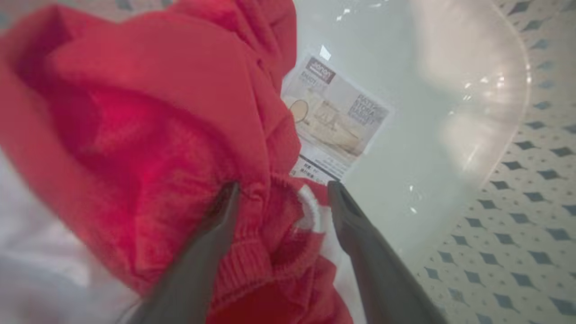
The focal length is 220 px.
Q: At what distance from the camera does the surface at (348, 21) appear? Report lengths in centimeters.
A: Approximately 14.9 cm.
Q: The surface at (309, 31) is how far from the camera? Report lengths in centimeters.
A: Approximately 14.7 cm.
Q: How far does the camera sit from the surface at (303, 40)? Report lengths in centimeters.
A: Approximately 14.7 cm.
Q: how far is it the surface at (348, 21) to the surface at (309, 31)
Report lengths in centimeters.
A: Approximately 2.9 cm.
